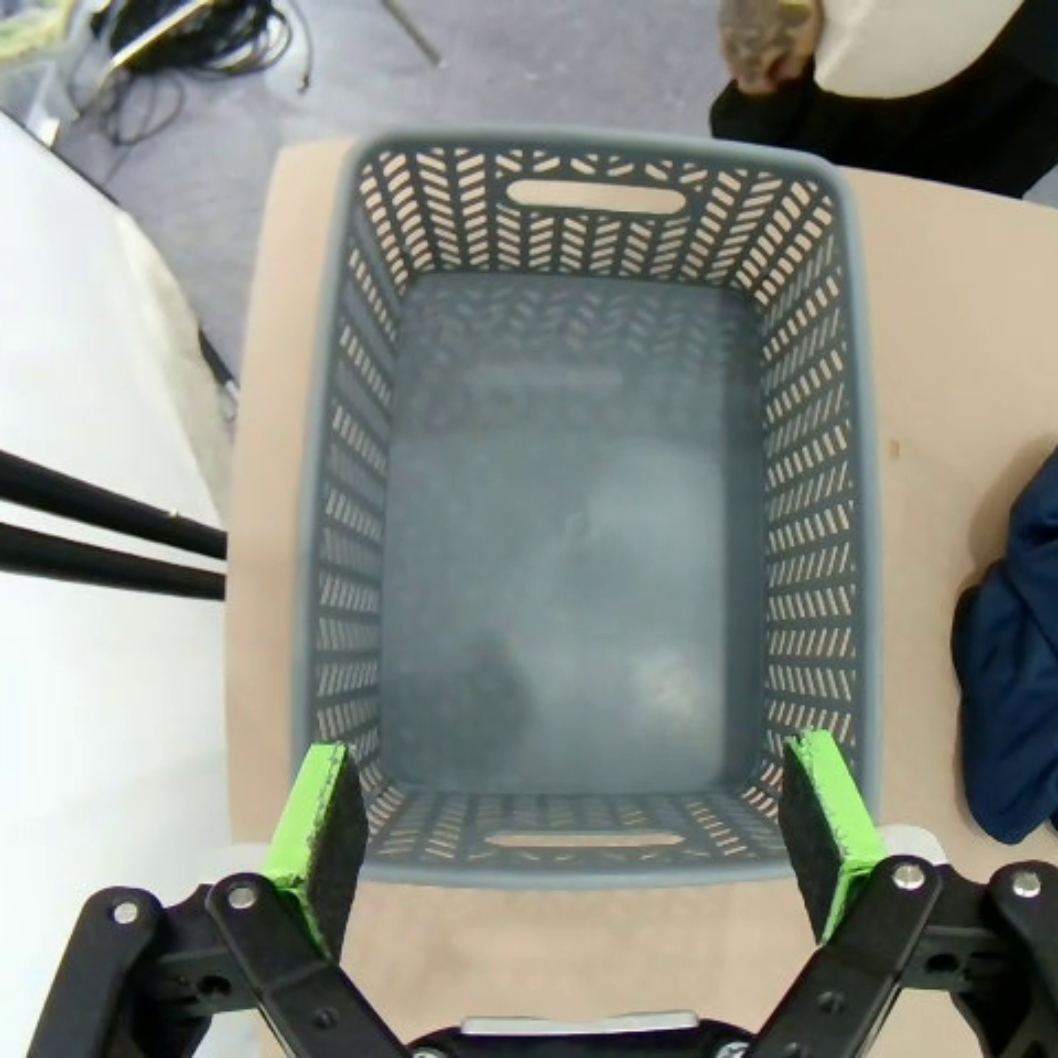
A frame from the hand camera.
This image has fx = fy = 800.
The grey basket less wide than 100 millimeters?

no

Order the grey basket and the black garment located at (984, 131) by distance to the camera: which is closest?

the grey basket

